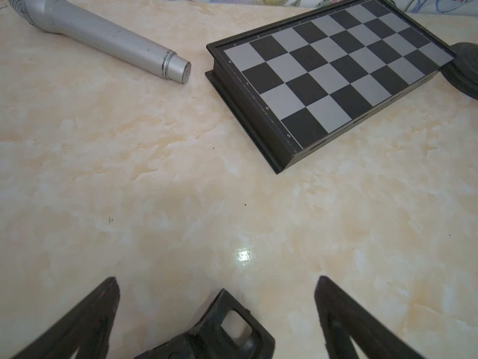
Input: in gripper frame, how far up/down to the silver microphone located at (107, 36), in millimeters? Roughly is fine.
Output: 115 up
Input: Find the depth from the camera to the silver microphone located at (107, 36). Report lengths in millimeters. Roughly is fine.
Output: 222
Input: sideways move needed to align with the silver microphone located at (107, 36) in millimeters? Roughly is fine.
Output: 121 left
